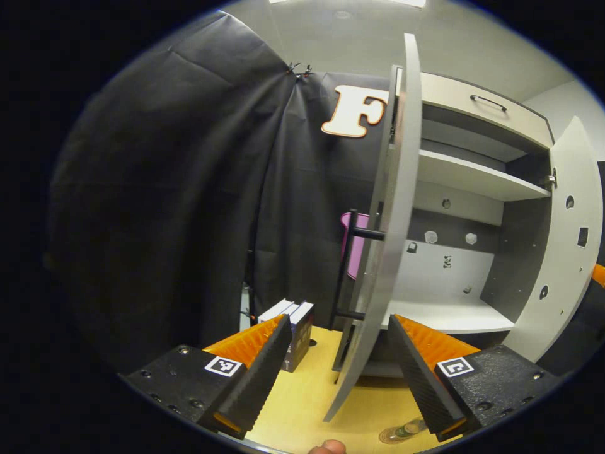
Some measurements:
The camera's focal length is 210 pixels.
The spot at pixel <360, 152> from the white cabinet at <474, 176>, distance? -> ~417 mm
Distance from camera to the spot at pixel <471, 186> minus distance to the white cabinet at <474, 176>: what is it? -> 80 mm behind.
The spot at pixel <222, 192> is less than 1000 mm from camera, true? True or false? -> true
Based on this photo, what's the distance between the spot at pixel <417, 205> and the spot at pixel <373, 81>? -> Close to 643 mm.
